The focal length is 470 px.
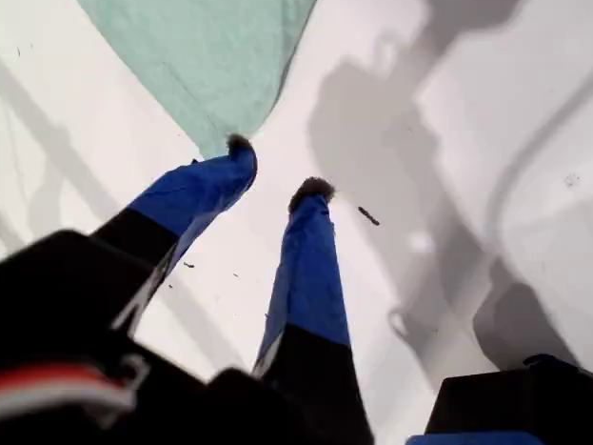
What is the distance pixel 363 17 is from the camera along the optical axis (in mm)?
234

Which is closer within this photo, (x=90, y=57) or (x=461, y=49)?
(x=461, y=49)

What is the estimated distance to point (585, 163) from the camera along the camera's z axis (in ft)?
0.67

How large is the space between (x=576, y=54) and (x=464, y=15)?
0.161ft

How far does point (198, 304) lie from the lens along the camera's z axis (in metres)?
0.35

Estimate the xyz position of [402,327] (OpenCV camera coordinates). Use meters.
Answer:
(0.061, 0.060, 0.270)

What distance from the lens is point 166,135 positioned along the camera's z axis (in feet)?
1.05

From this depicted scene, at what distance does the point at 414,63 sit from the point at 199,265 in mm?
202

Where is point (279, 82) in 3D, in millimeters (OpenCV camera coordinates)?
(-10, -80, 265)

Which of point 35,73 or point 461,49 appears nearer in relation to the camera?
point 461,49

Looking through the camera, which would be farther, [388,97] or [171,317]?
[171,317]

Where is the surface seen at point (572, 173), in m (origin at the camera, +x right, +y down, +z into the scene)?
(0.121, -0.021, 0.208)

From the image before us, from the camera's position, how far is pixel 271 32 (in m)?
0.26

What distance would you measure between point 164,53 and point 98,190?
0.13 meters

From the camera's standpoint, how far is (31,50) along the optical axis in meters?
0.37

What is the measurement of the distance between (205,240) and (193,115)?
8.7 centimetres

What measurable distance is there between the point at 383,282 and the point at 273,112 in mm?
118

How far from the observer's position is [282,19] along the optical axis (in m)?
0.25

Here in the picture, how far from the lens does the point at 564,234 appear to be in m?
0.22

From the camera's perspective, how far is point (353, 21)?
0.24m

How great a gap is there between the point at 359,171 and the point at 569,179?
0.324 feet
